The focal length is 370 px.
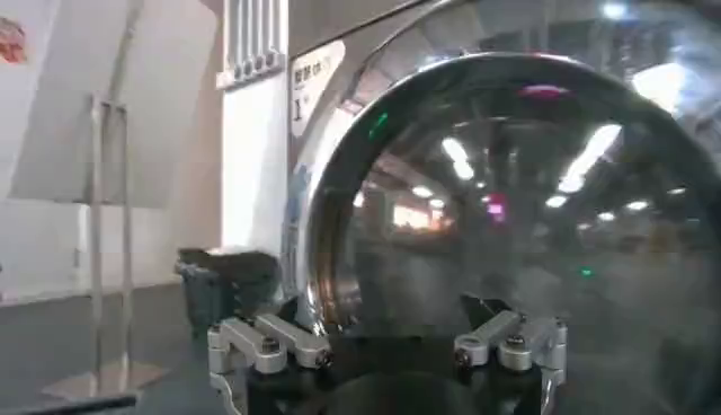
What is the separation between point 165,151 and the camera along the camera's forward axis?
1.564 m

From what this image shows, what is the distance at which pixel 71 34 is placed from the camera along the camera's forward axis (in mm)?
1191

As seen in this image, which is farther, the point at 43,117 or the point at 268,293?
the point at 268,293

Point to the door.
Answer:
(518, 213)

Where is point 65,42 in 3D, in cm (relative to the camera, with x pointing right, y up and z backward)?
(-95.5, 54.9, -117.9)

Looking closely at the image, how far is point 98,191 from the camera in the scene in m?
1.318

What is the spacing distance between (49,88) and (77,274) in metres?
2.599

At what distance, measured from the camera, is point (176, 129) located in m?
1.587

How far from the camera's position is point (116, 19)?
1.293 m

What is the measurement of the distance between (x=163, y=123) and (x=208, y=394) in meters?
1.078

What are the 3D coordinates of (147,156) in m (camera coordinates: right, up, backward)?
(-0.881, 0.236, -1.498)

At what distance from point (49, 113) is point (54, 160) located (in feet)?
0.490

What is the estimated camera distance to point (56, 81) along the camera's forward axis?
1.173 metres

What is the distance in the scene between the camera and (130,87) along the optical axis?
1379 mm

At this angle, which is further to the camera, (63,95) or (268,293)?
(268,293)

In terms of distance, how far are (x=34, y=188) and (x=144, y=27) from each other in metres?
0.686

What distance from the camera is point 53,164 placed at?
1207mm
